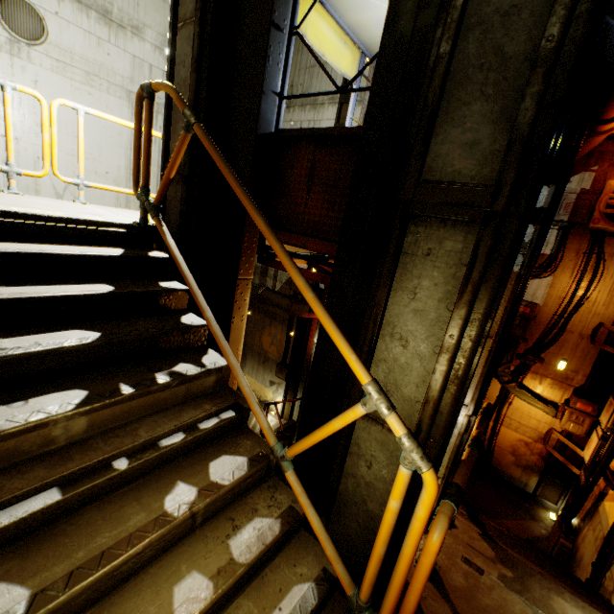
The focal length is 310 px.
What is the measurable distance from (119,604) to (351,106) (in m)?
6.57

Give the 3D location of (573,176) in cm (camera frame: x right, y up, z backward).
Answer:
(552, 271, -636)

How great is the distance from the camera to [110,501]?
1839 mm

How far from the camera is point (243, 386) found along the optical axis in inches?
96.9

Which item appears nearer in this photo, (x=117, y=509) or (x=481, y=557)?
(x=117, y=509)

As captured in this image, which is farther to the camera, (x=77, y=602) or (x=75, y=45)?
(x=75, y=45)

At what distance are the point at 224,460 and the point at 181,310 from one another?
1.51m

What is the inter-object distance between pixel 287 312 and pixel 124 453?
28.2 feet

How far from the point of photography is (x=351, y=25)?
4.61 metres

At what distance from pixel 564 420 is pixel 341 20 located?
27.9ft

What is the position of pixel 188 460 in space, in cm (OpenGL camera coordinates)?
(-86, -112, -223)

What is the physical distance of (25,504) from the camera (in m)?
1.57

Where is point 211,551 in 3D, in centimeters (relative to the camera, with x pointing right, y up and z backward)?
(-59, -151, -190)

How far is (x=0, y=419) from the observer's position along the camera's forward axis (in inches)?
65.5

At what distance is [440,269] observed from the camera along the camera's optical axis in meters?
1.88

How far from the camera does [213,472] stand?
2.17 meters

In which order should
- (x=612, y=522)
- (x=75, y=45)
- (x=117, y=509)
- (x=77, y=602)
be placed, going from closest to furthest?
(x=77, y=602) < (x=117, y=509) < (x=612, y=522) < (x=75, y=45)

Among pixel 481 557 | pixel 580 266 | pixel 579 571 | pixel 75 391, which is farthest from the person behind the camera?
pixel 580 266

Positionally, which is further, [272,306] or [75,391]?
[272,306]

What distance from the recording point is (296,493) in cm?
219

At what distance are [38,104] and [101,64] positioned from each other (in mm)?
1771

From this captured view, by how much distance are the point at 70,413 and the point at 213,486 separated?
3.27 feet

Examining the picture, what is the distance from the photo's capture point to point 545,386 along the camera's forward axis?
698 cm
